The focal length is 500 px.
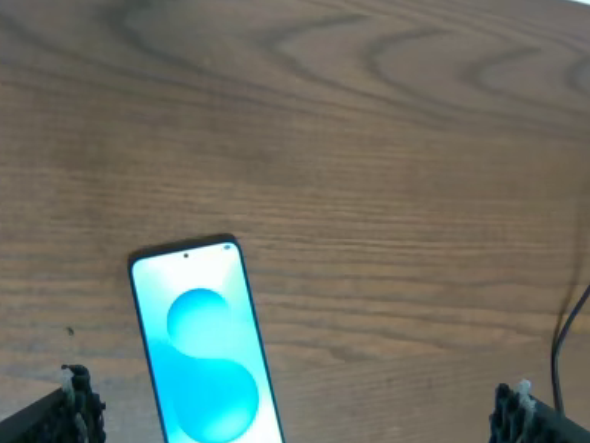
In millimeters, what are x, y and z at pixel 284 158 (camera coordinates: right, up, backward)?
(-8, 47, -379)

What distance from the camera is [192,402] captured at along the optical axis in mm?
312

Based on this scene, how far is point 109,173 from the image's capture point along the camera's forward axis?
0.330 m

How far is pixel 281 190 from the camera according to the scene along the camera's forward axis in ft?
1.223

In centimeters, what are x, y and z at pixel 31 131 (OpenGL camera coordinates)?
(-16.7, 5.7, -31.8)

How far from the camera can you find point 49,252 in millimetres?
308

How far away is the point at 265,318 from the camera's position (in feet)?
1.147

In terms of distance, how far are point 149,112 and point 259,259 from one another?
0.418 feet

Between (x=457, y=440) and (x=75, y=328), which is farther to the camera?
(x=457, y=440)

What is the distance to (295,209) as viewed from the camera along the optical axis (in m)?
0.374

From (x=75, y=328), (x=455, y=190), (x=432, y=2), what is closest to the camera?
(x=75, y=328)

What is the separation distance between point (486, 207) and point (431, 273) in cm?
8.8

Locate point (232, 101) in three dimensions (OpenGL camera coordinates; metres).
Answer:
(-0.046, 0.088, -0.372)

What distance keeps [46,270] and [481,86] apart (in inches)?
15.64

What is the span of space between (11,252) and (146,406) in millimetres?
126

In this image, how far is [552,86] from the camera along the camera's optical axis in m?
0.504

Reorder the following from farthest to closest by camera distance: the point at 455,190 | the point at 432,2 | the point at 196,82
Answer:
1. the point at 432,2
2. the point at 455,190
3. the point at 196,82

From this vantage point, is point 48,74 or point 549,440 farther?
point 48,74

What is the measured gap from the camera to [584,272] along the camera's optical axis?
472 mm

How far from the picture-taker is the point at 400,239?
403 millimetres

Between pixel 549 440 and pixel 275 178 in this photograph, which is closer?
pixel 549 440

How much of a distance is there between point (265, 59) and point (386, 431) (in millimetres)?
298

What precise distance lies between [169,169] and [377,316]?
189mm
